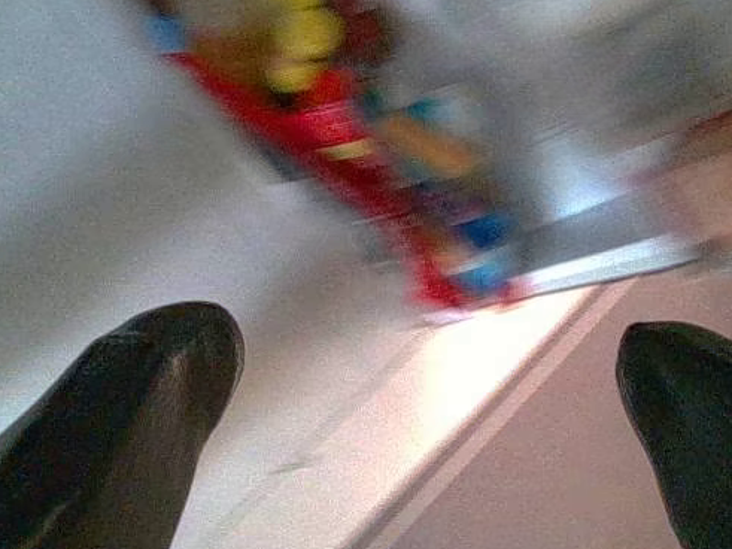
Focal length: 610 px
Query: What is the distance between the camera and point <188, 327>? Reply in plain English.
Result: The camera sees point <188, 327> at a depth of 8.3 centimeters.
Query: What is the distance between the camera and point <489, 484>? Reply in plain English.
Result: The camera sees point <489, 484> at a depth of 76.8 centimeters.
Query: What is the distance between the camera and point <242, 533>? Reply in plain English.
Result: The camera sees point <242, 533> at a depth of 65.5 centimeters.
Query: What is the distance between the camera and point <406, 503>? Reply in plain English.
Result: The camera sees point <406, 503> at a depth of 72.8 centimeters.
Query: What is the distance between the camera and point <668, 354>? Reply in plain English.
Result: The camera sees point <668, 354> at a depth of 8.7 centimeters.
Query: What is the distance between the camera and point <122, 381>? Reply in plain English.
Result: The camera sees point <122, 381> at a depth of 6.8 centimeters.
